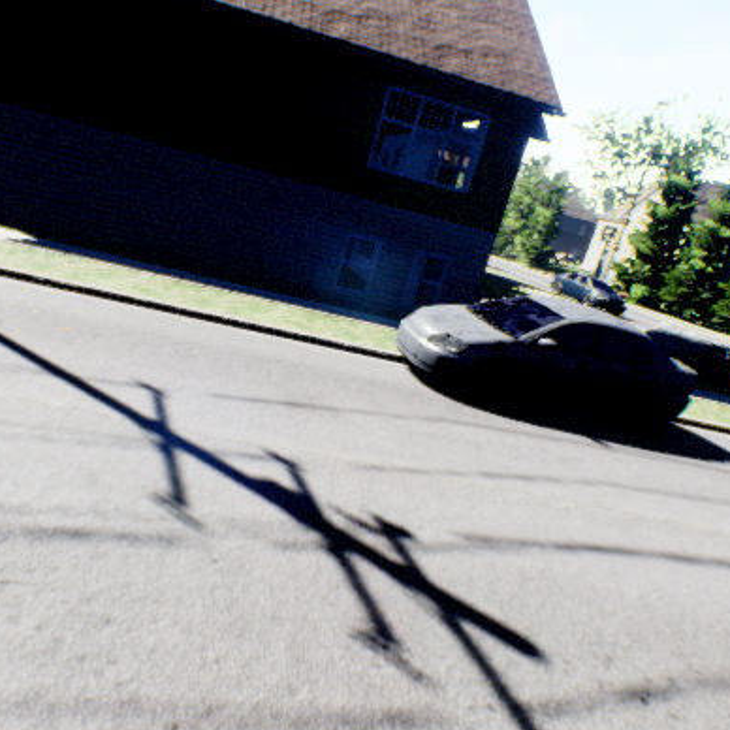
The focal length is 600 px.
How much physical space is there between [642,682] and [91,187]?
14802 millimetres

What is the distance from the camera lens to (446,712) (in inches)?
132

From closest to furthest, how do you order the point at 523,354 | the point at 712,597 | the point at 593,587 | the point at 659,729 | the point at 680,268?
the point at 659,729 < the point at 593,587 < the point at 712,597 < the point at 523,354 < the point at 680,268

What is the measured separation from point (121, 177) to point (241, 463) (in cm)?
1186

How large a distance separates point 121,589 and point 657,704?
10.9 feet

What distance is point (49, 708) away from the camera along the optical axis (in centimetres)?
253

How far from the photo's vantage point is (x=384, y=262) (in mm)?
16670

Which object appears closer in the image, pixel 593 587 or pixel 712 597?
pixel 593 587

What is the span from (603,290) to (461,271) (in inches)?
769

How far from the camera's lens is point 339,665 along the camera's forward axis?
3405mm

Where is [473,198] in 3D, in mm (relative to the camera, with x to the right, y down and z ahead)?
(2845, -4563, 16684)

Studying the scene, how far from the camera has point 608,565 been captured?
5603 mm

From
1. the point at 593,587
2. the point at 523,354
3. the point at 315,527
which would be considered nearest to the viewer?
the point at 315,527

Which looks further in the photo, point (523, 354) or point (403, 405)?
point (523, 354)

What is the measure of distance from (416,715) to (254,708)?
873mm

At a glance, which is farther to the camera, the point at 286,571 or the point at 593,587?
the point at 593,587

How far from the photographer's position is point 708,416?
515 inches

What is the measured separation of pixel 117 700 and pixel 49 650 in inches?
17.2

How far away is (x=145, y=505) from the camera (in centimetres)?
418

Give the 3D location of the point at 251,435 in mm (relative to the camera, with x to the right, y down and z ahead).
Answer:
(-1140, 682, 5844)

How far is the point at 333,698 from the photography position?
10.4 feet

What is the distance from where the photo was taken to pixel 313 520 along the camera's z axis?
4.73 meters

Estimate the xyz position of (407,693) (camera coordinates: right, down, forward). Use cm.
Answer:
(21, 177, 339)
